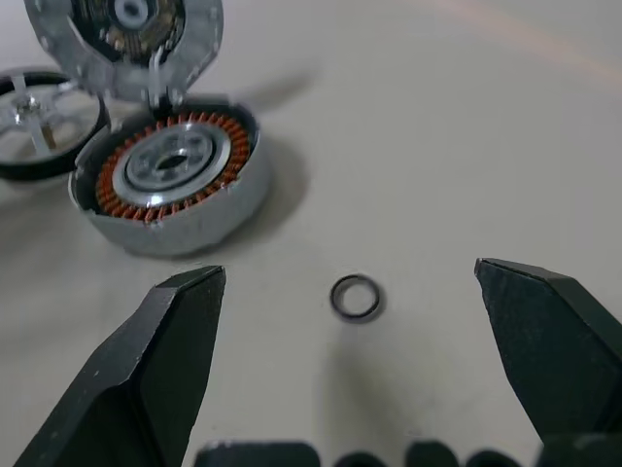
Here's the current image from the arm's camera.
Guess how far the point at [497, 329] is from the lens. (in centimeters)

9 cm

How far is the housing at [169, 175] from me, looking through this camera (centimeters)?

18 cm

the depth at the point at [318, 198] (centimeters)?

19 cm

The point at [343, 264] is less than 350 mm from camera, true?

yes

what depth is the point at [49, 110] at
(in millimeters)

234 mm

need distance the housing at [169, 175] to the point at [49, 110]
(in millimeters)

119 mm

